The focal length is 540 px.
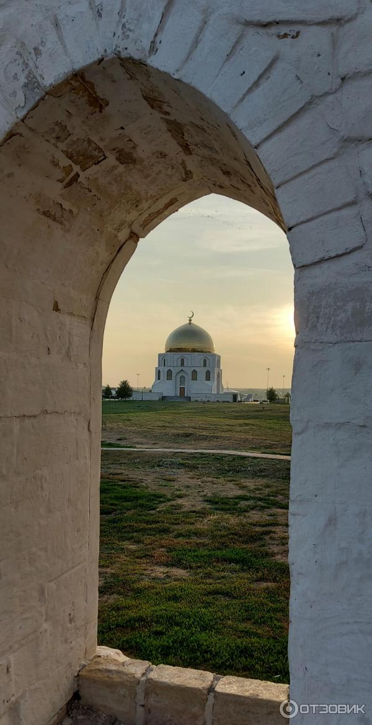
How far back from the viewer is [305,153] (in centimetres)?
165

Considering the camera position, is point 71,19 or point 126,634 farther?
point 126,634

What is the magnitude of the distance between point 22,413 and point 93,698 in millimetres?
1686

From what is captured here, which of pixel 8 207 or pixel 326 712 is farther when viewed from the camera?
pixel 8 207

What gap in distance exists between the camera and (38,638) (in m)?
2.71

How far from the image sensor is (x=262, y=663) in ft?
12.4

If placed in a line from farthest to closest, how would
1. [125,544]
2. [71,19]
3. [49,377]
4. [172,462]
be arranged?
[172,462]
[125,544]
[49,377]
[71,19]

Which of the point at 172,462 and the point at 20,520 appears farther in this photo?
the point at 172,462

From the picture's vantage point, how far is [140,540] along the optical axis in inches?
274

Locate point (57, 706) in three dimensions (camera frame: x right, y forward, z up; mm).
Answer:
(-680, 2848, -1832)

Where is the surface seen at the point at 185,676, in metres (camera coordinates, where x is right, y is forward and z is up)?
(-0.01, 2.98, -1.75)

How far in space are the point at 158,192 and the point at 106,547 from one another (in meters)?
4.99

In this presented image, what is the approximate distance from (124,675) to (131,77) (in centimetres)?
298

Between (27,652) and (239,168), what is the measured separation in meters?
2.52

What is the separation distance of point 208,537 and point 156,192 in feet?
17.4

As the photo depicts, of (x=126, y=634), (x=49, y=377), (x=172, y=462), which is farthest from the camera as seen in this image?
(x=172, y=462)

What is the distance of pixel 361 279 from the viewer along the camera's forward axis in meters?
1.59

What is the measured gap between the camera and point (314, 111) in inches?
65.4

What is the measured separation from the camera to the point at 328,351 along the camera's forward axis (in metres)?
1.61

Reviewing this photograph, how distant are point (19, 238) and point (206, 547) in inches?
202

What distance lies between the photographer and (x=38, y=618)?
272 cm

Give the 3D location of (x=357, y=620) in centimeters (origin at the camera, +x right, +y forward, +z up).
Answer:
(49, 152, -73)

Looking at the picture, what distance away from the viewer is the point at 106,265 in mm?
3143
